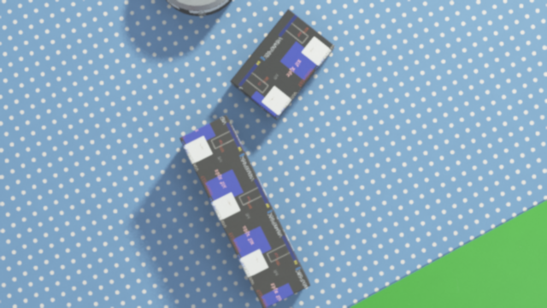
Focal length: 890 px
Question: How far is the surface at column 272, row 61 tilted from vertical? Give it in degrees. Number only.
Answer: 90

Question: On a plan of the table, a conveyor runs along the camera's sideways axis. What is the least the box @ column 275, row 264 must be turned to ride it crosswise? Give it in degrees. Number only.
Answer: 22

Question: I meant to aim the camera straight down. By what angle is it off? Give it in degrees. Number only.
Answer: 3

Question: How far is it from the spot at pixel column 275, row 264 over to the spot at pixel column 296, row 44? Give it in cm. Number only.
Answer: 21.1

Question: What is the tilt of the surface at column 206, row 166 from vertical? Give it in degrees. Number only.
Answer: 90

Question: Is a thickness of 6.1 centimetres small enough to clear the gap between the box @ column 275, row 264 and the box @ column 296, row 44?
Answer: no

